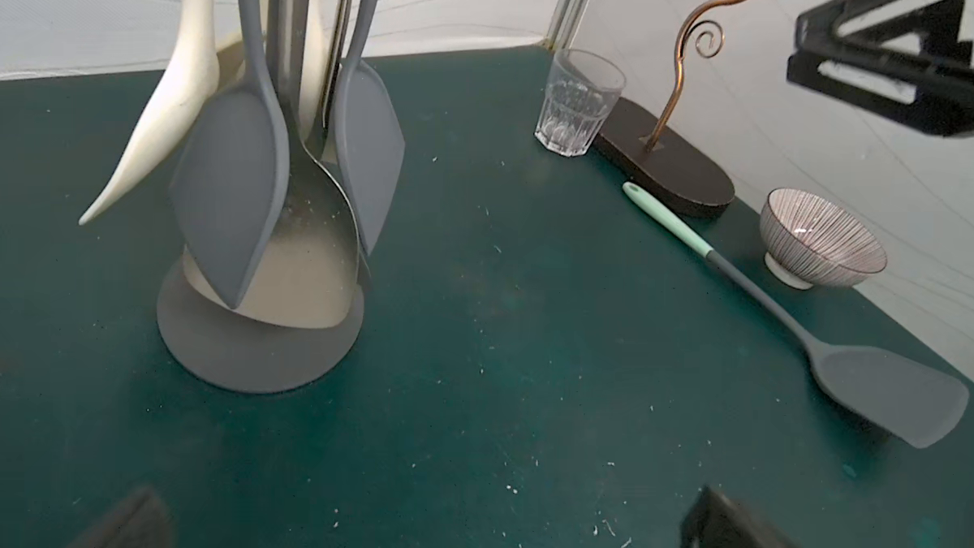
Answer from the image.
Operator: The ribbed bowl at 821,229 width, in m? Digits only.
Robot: 0.117
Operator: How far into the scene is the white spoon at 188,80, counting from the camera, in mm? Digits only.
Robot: 262
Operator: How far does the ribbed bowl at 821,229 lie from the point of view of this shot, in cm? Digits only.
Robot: 55.5
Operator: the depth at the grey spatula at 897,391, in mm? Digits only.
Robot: 426
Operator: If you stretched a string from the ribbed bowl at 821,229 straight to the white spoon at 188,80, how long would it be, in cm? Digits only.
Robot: 59.6
